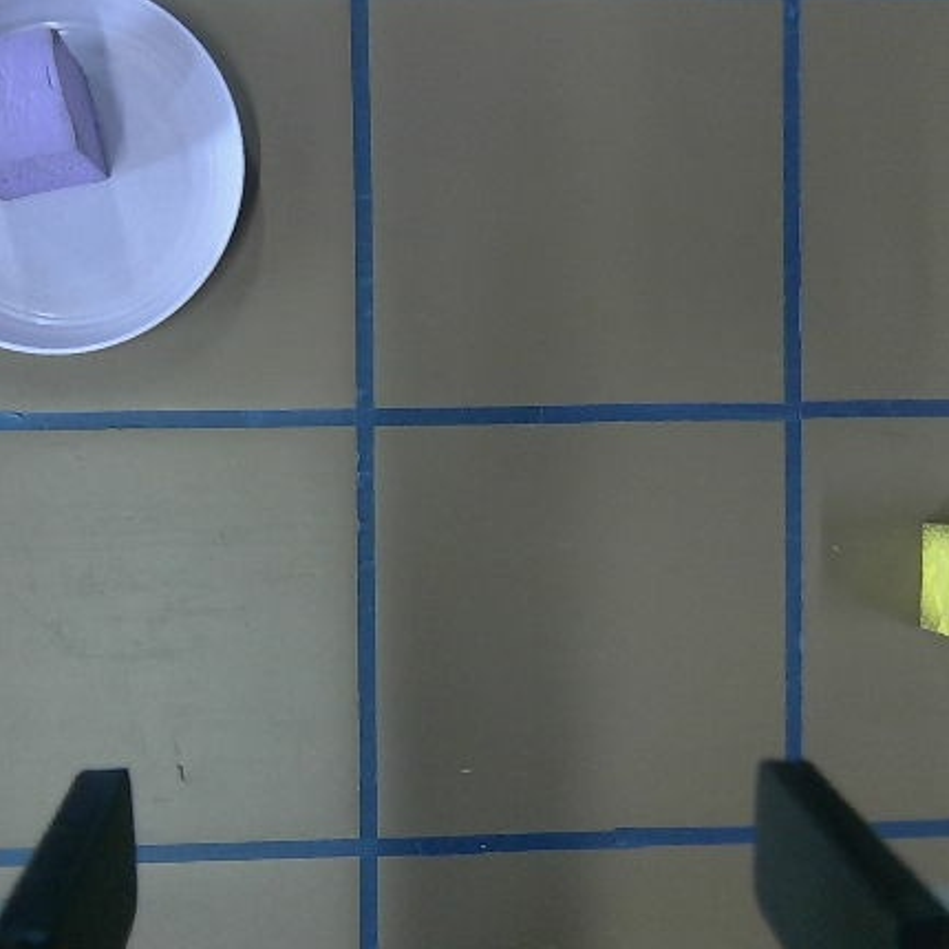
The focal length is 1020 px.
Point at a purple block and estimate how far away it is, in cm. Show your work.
Position in the image: (29, 137)
Edges: (8, 33), (40, 191)
Size in pixels = sqrt((40 - 8)^2 + (191 - 33)^2) = 161 px
Physical size ≈ 7.9 cm
Distance = focal length * physical size / size in pixels = 1020 * 7.9 / 161 = 50.0 cm
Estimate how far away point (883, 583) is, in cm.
57.6
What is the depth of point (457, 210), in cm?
56.8
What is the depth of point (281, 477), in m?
0.56
